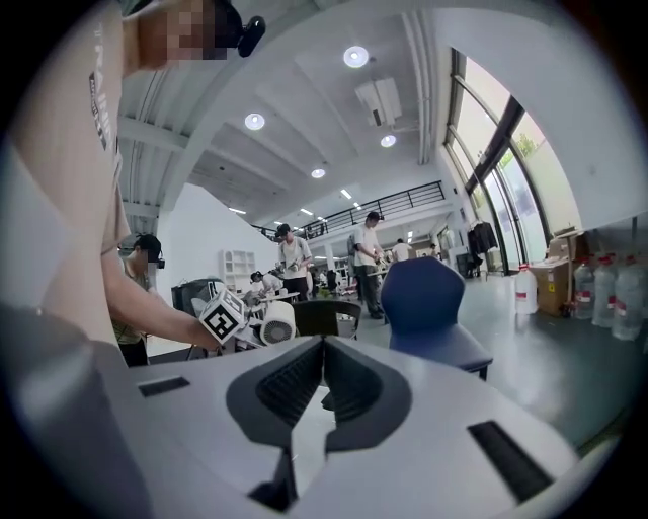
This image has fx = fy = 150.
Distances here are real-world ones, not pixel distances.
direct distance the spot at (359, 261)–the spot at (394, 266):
161.2 cm.
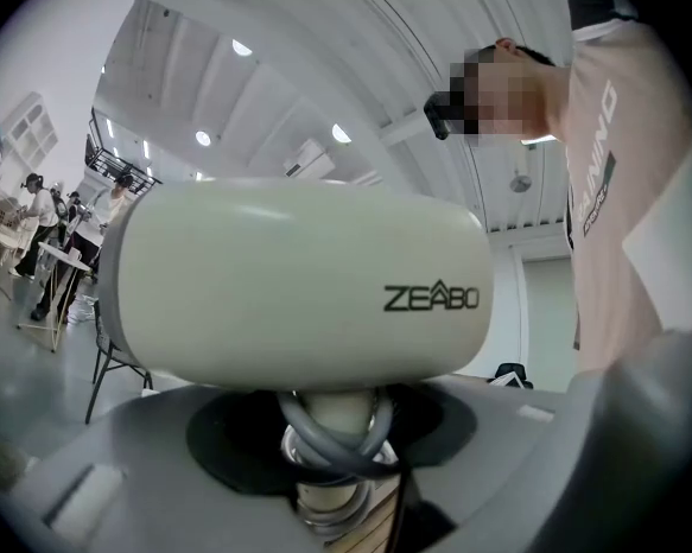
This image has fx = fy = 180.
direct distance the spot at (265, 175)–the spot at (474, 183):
693.9 cm.
